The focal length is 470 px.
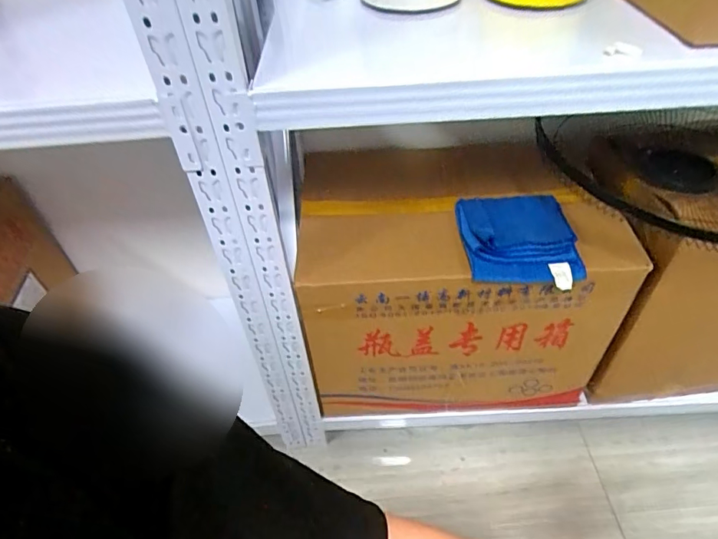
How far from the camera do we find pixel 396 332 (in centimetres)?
87.1

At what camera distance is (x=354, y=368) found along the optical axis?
3.127ft

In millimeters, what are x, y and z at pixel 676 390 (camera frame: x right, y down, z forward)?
(724, 275, 1079)

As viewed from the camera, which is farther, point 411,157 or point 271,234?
point 411,157

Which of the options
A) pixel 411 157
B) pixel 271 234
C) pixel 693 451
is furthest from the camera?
pixel 693 451

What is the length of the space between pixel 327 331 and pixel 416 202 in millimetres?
292

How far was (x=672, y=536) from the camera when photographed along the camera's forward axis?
40.91 inches

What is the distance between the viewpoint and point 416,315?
2.734 ft

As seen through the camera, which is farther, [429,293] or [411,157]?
[411,157]

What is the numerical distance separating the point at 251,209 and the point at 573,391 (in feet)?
2.663

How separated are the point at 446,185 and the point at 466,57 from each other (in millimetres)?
258

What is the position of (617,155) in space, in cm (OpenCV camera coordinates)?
(50.9, -22.5, 93.3)

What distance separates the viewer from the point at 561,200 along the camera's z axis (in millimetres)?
900

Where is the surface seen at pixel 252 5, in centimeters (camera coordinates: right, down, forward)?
(-18.2, -45.1, 81.1)

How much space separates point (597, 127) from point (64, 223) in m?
1.306

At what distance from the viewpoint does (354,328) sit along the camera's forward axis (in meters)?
0.860

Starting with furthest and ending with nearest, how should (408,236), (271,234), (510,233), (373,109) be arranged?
(408,236)
(510,233)
(271,234)
(373,109)

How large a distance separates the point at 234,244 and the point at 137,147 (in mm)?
491

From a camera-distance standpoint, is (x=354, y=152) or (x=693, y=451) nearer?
(x=354, y=152)

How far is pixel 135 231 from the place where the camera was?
4.172ft

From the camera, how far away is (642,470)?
44.58 inches

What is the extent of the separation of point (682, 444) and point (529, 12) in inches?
42.16

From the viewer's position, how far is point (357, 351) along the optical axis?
2.991ft
